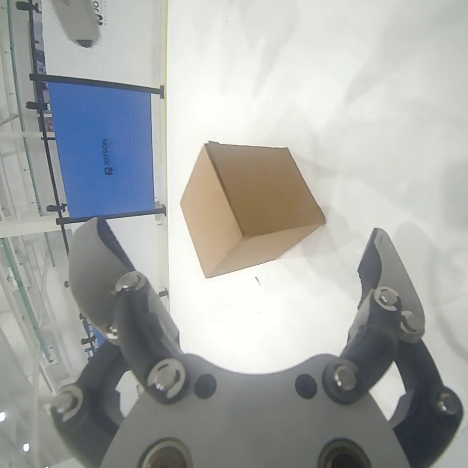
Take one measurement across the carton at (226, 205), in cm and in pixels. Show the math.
Actual size ≈ 11.0 cm
Opposite edges: (185, 220), (304, 179)
Apparent size = √((304 − 185)² + (220 − 179)²) = 126 px
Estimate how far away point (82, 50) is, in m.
2.16
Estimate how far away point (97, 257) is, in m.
0.09
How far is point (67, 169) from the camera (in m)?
2.43
